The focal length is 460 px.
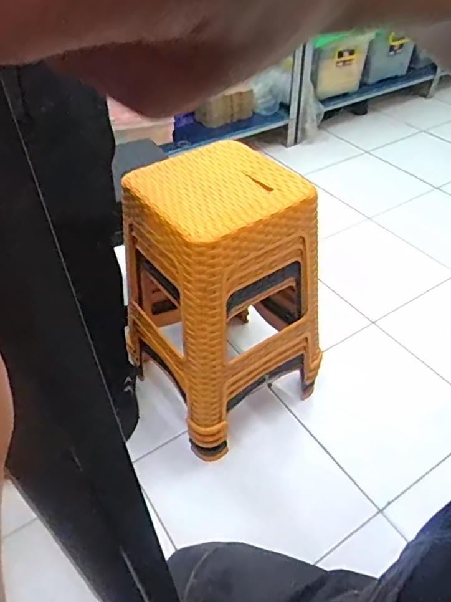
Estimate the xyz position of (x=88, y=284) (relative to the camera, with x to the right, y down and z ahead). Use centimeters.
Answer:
(-33.5, -4.0, 113.1)

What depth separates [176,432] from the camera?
119.5 centimetres

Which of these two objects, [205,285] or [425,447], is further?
[425,447]

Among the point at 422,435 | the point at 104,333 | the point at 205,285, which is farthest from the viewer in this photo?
the point at 422,435

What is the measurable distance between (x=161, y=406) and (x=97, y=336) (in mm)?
248

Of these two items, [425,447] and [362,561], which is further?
[425,447]

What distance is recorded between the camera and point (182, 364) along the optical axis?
932 mm

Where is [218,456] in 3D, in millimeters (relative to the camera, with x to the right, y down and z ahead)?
(-17, 368, 1098)

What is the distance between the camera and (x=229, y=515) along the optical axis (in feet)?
3.521

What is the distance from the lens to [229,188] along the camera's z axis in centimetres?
87.3

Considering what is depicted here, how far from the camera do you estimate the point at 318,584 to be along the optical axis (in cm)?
63.0

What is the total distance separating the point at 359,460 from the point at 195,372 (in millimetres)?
679

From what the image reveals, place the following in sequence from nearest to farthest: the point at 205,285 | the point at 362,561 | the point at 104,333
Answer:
the point at 205,285
the point at 362,561
the point at 104,333

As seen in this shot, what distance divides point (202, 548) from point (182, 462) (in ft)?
0.983

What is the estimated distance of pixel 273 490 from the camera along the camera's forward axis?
1.104 m

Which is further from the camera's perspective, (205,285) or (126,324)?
(126,324)

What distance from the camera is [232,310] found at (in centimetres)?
87.7

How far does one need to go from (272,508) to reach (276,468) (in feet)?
0.295

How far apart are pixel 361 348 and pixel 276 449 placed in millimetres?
342

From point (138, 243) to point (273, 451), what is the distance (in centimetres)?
61.7

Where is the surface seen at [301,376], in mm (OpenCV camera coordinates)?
(191, 190, 1162)

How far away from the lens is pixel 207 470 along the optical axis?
44.19 inches

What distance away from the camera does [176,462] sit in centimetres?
112.4
